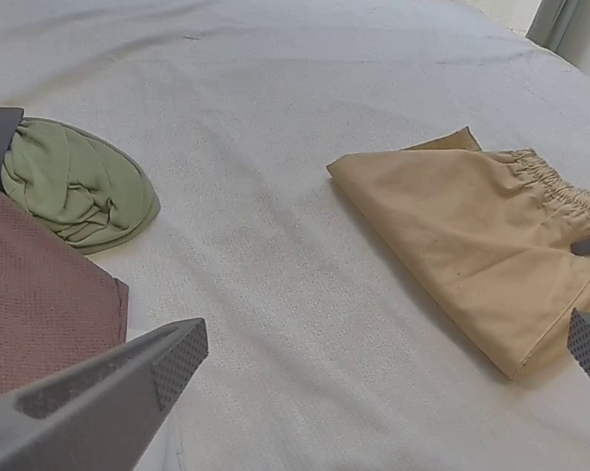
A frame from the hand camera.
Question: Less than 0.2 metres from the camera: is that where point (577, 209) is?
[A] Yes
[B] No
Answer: B

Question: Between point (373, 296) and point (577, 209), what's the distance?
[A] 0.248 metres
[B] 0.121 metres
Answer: A

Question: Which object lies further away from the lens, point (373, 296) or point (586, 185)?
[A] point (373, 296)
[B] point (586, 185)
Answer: B

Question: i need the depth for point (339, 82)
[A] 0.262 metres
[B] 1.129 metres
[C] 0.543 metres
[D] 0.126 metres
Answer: C

